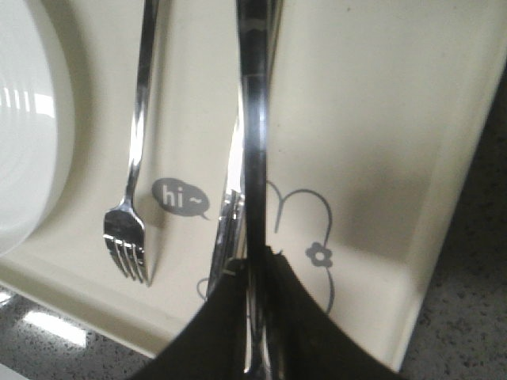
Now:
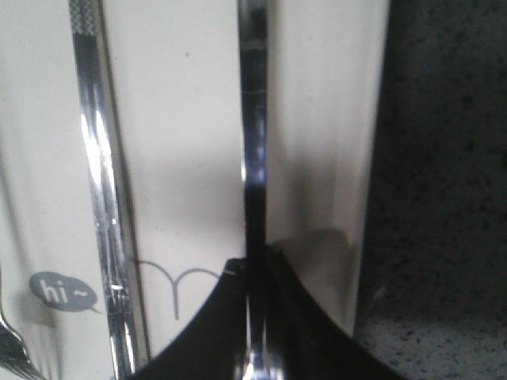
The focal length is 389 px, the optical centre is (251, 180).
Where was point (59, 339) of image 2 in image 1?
[163, 239]
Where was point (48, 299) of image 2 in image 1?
[165, 202]
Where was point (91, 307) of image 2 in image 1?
[201, 214]
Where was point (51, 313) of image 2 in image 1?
[164, 215]
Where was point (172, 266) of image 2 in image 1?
[284, 185]
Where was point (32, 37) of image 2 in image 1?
out of view
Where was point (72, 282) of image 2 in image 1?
[191, 189]
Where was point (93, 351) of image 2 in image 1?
[191, 253]
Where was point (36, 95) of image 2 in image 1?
[209, 28]
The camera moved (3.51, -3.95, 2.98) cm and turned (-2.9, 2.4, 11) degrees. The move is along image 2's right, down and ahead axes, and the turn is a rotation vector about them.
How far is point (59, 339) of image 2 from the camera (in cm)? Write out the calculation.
In image 1: (163, 239)
Lens distortion: small
With the camera's turn undone = (163, 239) rotated by (2.9, -2.4, -11) degrees = (158, 237)
Disparity in y = 237 − 339 = -102 px
Pixels from centre = 237 − 180 = 57 px
Depth = (focal length × move down − pixels from centre × move ahead) / disparity = (389 × (-3.95) − 57 × 2.98) / (-102) = (-1536.55 − 169.86) / (-102) = -1706.41 / (-102) = 16.7 cm
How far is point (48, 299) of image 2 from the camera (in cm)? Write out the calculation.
In image 1: (165, 202)
Lens distortion: small
With the camera's turn undone = (165, 202) rotated by (2.9, -2.4, -11) degrees = (152, 200)
Disparity in x = 152 − 48 = 104 px
Pixels from centre = 152 − 251 = -99 px
Depth = (focal length × move right − pixels from centre × move ahead) / disparity = (389 × 3.51 − (-99) × 2.98) / 104 = (1365.39 − (-295.02)) / 104 = 1660.41 / 104 = 16.0 cm
